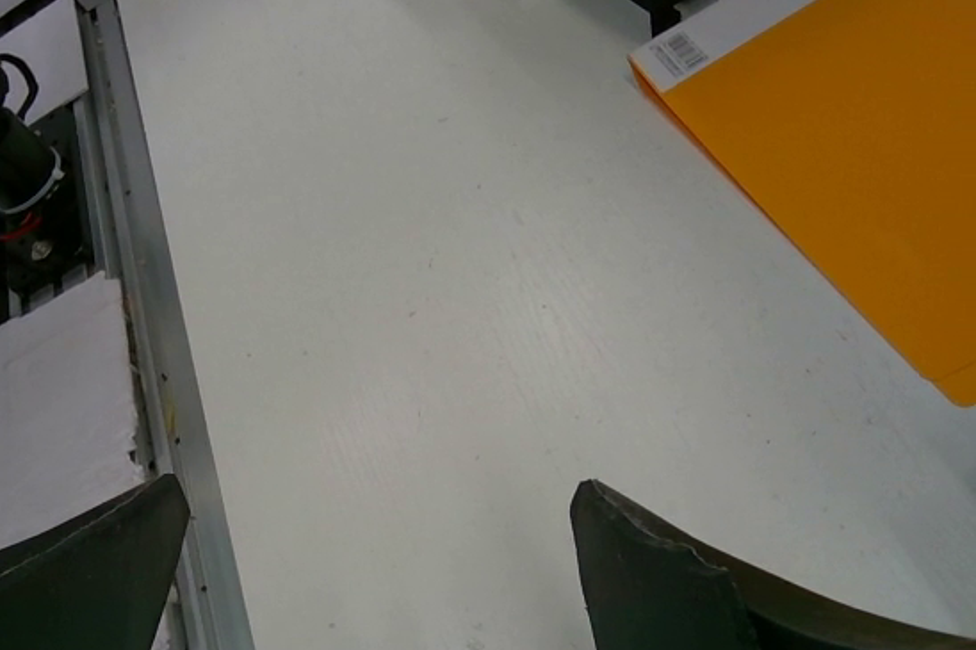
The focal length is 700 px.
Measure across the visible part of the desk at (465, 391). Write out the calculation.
Physical size ≈ 32.2 cm
Opposite edges: (212, 444), (854, 312)
Size in the image = sqrt((854 - 212)^2 + (444 - 312)^2) = 655 px
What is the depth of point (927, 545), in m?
0.253
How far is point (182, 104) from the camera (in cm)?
55.5
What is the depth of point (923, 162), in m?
0.311
